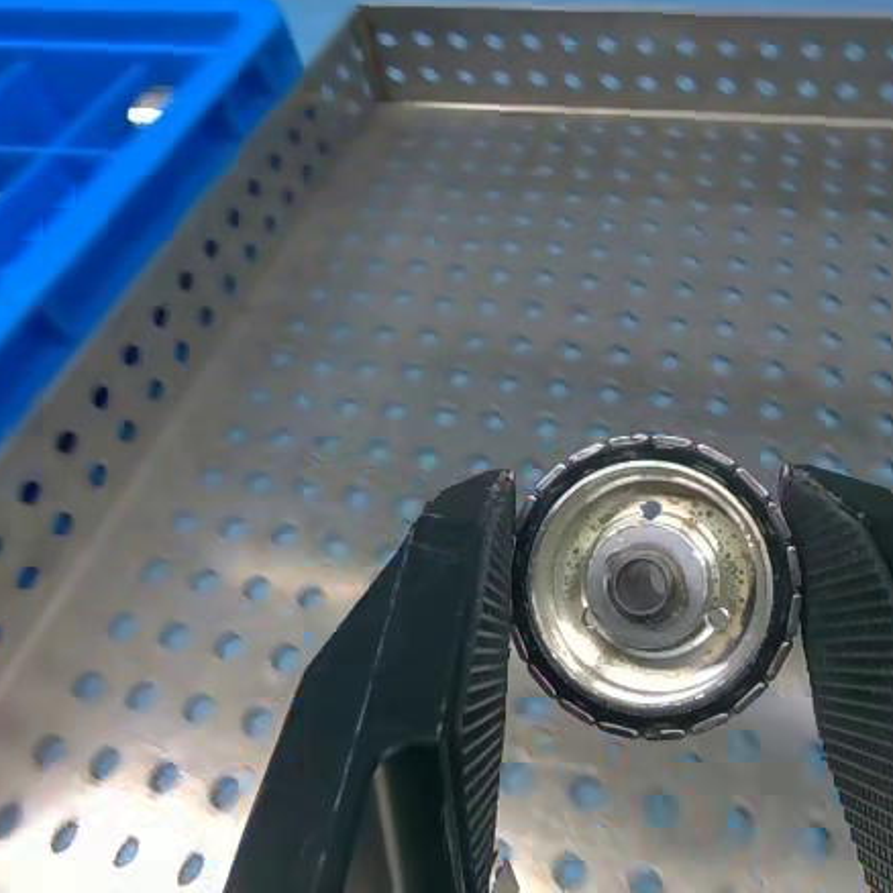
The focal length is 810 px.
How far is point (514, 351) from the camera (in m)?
0.252
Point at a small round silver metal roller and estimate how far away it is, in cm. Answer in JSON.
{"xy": [657, 571], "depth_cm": 9.8}
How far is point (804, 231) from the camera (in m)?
0.275
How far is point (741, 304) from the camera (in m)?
0.255
